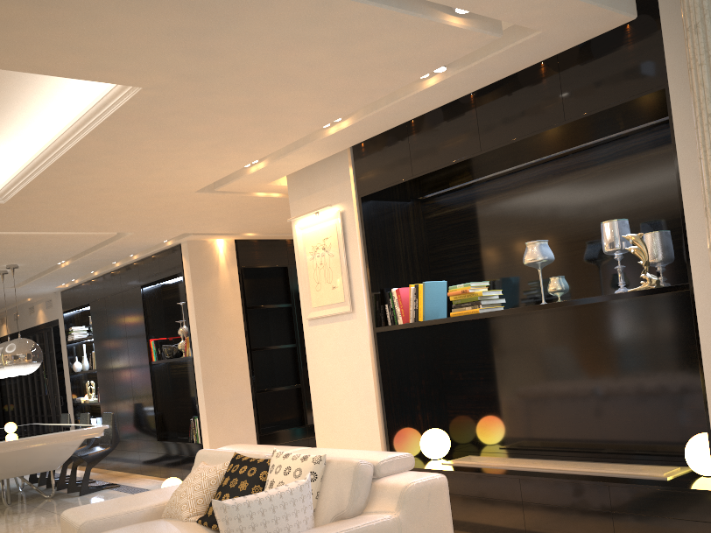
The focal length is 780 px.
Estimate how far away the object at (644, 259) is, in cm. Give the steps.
Opposite edges: (639, 233), (644, 289)
Actual size ≈ 28.5 cm
Size in pixels = √((644 − 639)² + (289 − 233)²) = 56 px
Depth = focal length × actual size / size in pixels = 780 × 28.5 / 56 = 397.0 cm
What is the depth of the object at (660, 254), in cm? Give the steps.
Opposite edges: (655, 230), (666, 286)
Actual size ≈ 29.8 cm
Size in pixels = √((666 − 655)² + (286 − 230)²) = 57 px
Depth = focal length × actual size / size in pixels = 780 × 29.8 / 57 = 407.8 cm
